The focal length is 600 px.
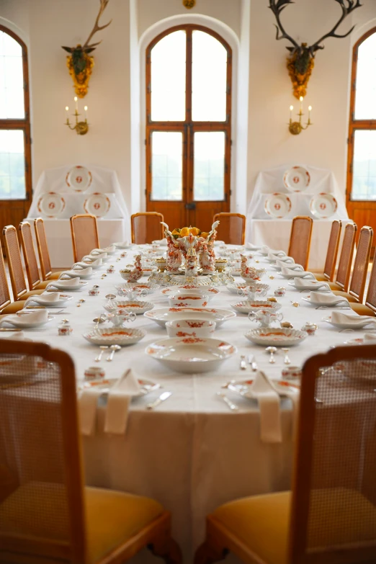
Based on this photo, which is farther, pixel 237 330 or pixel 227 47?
pixel 227 47

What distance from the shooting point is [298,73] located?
7.48 m

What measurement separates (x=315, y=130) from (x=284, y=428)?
688 centimetres

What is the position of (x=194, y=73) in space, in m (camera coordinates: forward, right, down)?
(8.46, 0.09, -2.93)

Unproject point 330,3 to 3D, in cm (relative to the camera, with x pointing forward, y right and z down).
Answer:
(746, 178, -346)

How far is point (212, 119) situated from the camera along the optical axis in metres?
8.60

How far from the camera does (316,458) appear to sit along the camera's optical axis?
4.05ft

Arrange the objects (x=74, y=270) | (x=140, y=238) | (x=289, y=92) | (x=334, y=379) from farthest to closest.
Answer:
(x=289, y=92) > (x=140, y=238) > (x=74, y=270) > (x=334, y=379)

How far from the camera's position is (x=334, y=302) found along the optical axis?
2711 millimetres

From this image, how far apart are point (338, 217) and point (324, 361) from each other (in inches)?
264

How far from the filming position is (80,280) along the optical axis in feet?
11.4

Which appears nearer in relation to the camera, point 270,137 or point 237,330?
point 237,330

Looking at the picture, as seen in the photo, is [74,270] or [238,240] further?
[238,240]

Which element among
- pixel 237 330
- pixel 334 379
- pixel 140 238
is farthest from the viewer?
pixel 140 238

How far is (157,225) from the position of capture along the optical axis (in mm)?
5984

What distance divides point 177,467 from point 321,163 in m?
6.93

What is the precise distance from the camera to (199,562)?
149 centimetres

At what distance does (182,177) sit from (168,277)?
5.53 metres

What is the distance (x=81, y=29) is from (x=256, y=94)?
2351 mm

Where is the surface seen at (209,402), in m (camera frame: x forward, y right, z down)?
(1.52, 0.06, 0.30)

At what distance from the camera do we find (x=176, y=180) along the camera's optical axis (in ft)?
28.5

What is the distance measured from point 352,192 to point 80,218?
4.66 meters

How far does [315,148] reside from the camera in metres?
7.83
